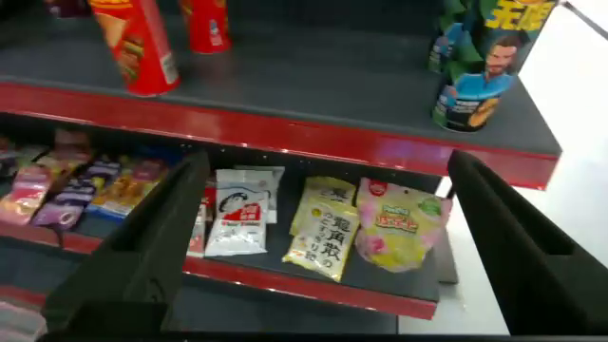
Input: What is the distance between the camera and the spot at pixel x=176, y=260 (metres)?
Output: 0.097 metres
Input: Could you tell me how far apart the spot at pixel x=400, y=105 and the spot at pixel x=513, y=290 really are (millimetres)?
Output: 325 millimetres
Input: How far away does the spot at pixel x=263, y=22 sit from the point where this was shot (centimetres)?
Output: 59.7 centimetres
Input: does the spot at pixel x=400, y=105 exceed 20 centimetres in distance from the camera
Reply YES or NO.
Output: YES
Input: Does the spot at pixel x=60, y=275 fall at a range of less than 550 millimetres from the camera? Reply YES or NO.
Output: NO
